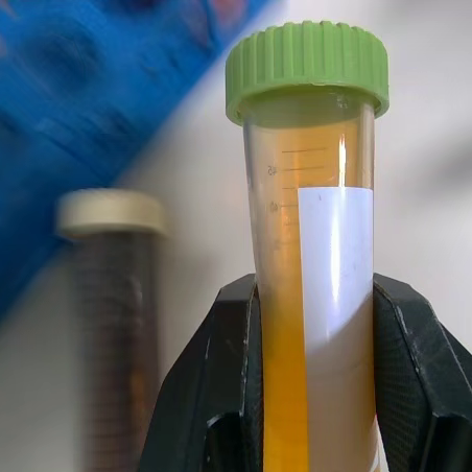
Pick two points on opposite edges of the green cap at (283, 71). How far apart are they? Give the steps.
Real size ≈ 3.1 cm
Edge pixels: (225, 75), (387, 65)
Size in pixels = √((387 − 225)² + (75 − 65)²) = 162 px
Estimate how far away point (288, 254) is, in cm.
7.9
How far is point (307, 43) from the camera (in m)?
0.073
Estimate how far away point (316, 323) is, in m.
0.078
